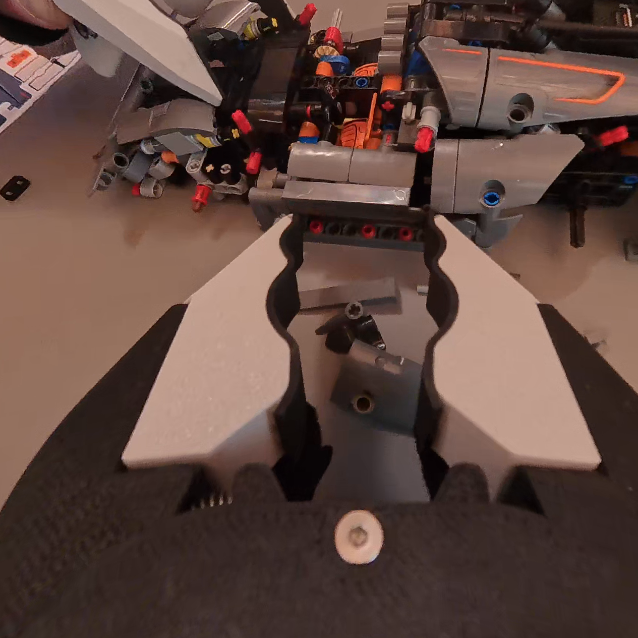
(1) 100 millimetres — is the spot at pixel (187, 192) closer than that to the camera?
Solution: no
(2) What's the camera depth reading for the spot at pixel (578, 300)?
Solution: Somewhere near 145 millimetres.
(3) Depth-wise, which is further back, the spot at pixel (283, 98) or the spot at pixel (7, 326)?
Solution: The spot at pixel (7, 326) is the farther one.
(4) What depth does the camera see the spot at pixel (90, 13) at?
Solution: Roughly 141 millimetres.
(5) In this photo, does the spot at pixel (399, 134) lie less than 170 millimetres from the point the shot was taken from?
Solution: yes
(6) Find the distance between the spot at pixel (583, 259) and the camera.
Solution: It's about 148 millimetres away.
(7) In three-dimensional space, how far apart are the spot at pixel (583, 259) and the spot at pixel (187, 192)?
Solution: Approximately 190 millimetres.
